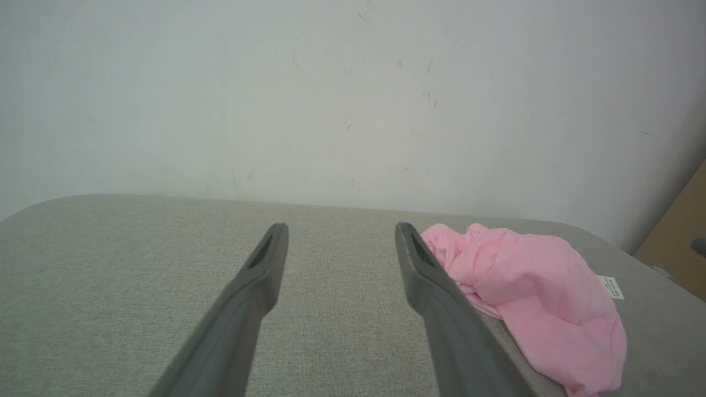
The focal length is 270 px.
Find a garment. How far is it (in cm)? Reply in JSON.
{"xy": [525, 279], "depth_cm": 26.0}
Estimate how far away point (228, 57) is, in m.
0.488
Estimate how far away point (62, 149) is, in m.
0.515
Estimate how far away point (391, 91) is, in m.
0.560
